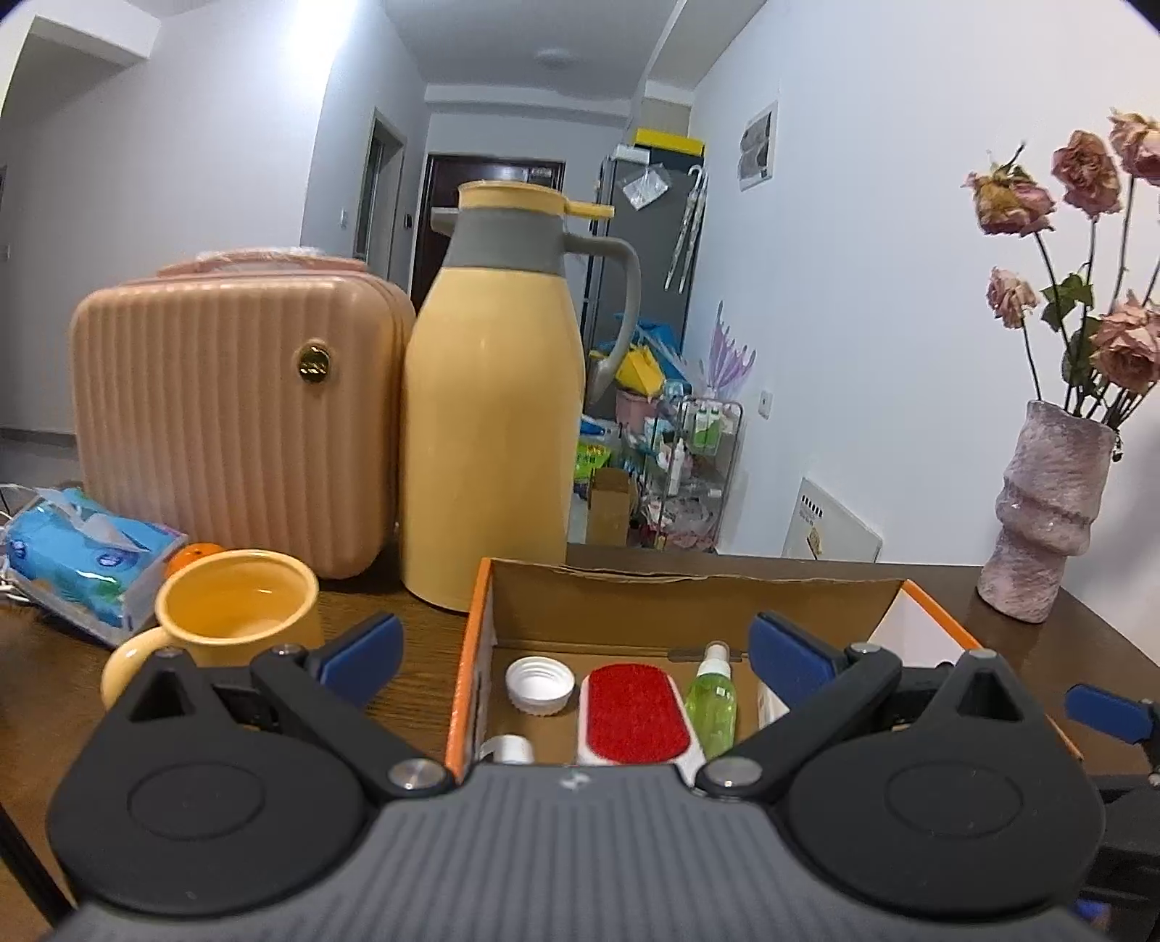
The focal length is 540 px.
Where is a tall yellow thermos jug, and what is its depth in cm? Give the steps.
Pixel: (494, 435)
Opposite edges: (404, 370), (580, 423)
Apparent span = sqrt((580 - 404)^2 + (423 - 370)^2) = 184 px
Real span ≈ 13.6 cm
Distance from the camera = focal length * real span / apparent span = 540 * 13.6 / 184 = 39.9 cm
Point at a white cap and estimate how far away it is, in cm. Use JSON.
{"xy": [539, 683], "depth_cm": 31.6}
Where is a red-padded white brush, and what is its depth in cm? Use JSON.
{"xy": [635, 714], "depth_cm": 25.1}
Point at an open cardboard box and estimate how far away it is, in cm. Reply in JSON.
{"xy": [508, 588], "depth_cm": 35.0}
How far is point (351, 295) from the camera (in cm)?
32.5
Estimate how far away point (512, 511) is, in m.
0.39
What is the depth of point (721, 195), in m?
2.37
